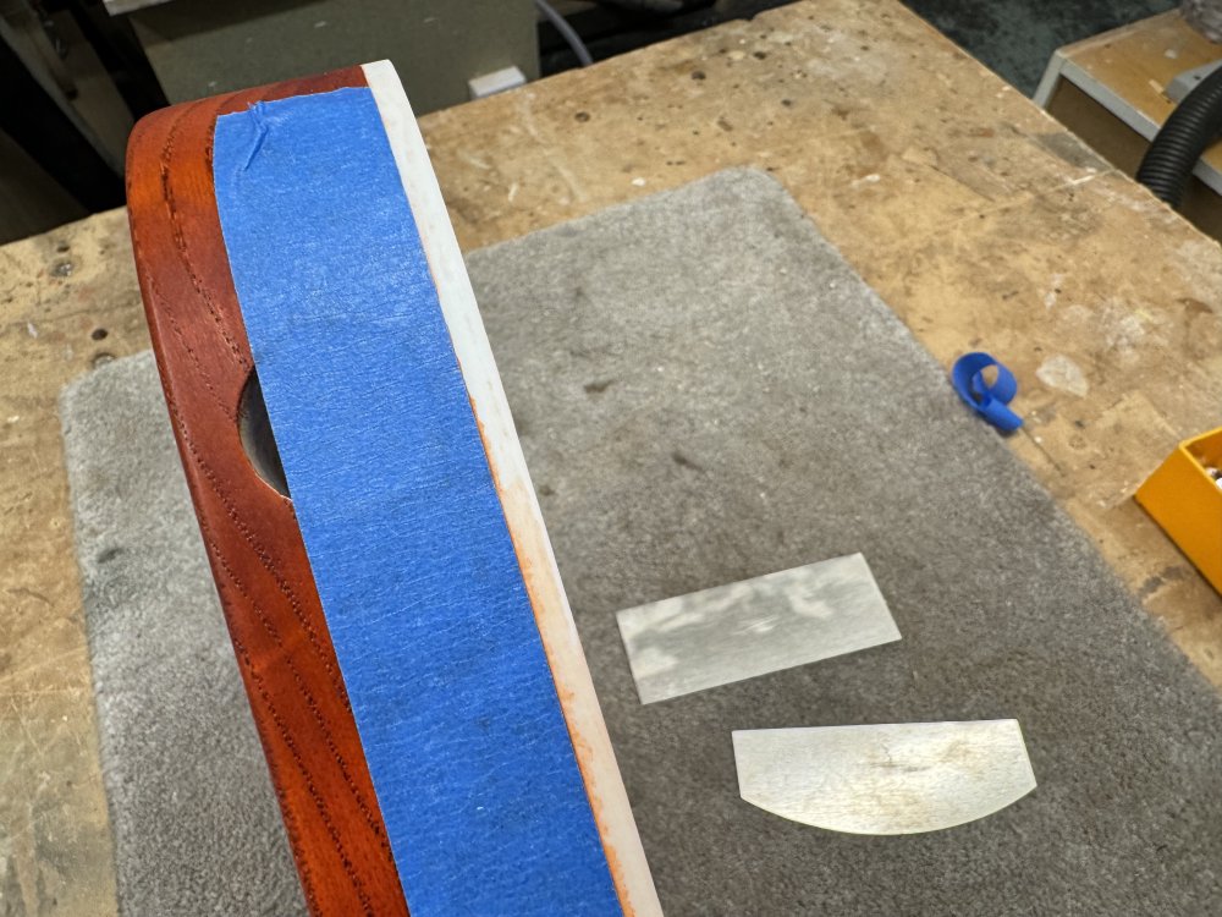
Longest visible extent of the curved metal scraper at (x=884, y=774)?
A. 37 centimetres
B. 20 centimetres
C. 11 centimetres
C

